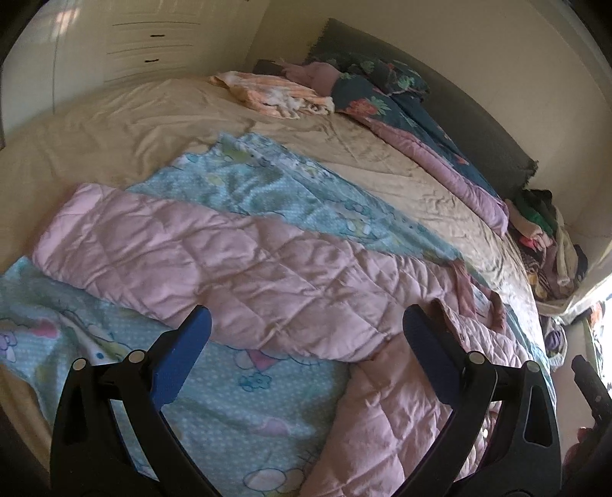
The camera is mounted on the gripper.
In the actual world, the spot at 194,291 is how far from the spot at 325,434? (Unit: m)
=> Around 0.187 m.
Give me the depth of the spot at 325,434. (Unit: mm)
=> The depth is 169 mm.
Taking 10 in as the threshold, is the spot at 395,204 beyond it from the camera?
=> yes
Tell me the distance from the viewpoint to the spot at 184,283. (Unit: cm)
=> Roughly 19.9 cm from the viewpoint.
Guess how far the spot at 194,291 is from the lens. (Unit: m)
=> It's about 0.200 m away.
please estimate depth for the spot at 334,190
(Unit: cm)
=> About 47.7 cm.
